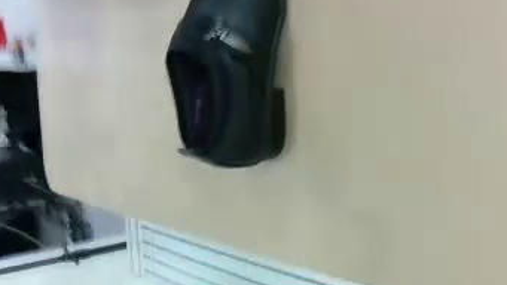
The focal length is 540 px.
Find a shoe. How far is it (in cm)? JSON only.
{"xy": [225, 40], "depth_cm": 48.0}
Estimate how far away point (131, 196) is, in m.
0.778
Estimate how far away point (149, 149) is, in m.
0.725
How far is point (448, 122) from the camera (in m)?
0.407
